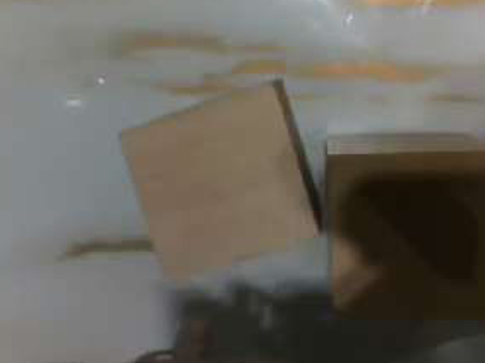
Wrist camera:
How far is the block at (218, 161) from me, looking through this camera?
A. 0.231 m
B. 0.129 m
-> A. 0.231 m
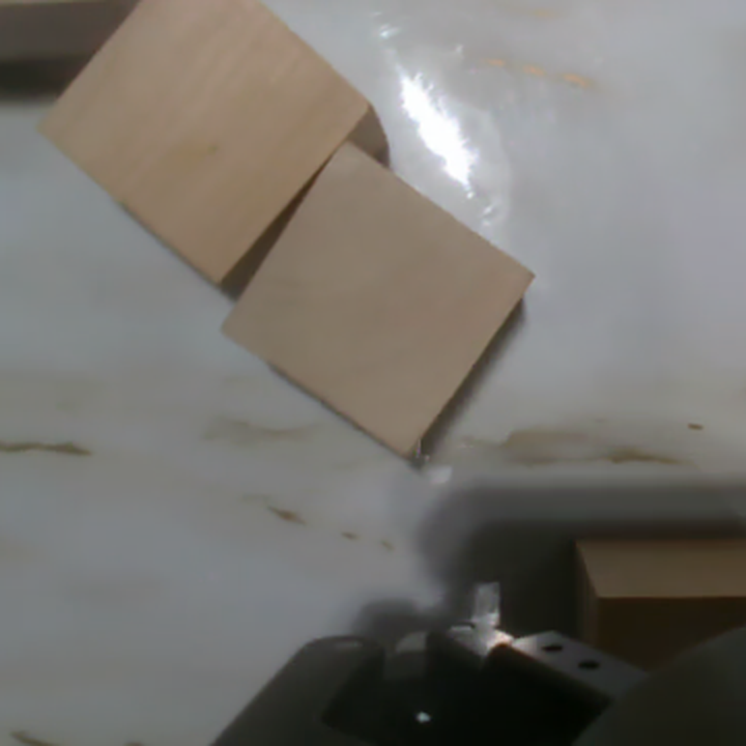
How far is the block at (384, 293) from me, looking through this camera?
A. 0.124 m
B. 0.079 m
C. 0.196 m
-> C. 0.196 m
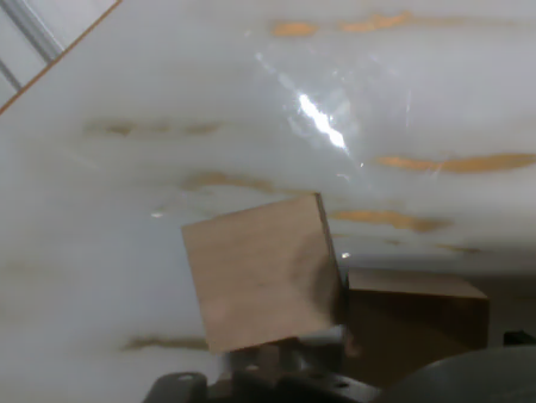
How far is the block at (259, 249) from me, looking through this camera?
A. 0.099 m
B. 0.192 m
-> B. 0.192 m
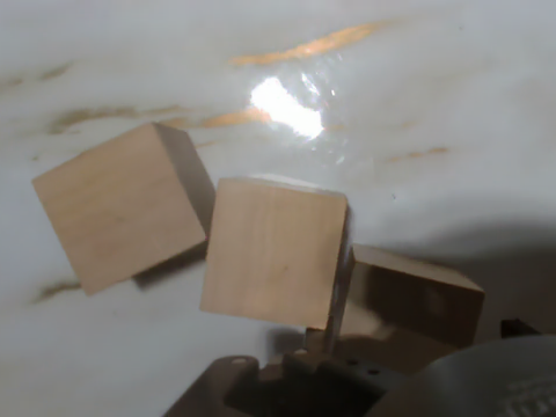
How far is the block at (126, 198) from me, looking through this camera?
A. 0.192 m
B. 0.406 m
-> A. 0.192 m
